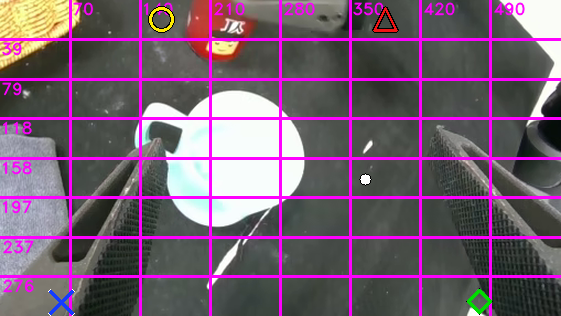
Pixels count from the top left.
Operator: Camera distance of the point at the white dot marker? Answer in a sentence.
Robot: It's about 38.0 cm away.
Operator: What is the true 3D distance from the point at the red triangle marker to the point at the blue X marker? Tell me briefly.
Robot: Best guess: 51.3 cm.
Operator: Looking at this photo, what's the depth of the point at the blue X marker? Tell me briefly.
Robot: 6.4 cm, roughly.
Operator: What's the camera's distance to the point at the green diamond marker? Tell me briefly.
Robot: Approximately 40.2 cm.
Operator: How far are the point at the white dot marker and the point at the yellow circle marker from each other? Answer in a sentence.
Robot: It comes to 25.9 cm.
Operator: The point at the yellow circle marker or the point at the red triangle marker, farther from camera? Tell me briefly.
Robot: Probably the point at the red triangle marker.
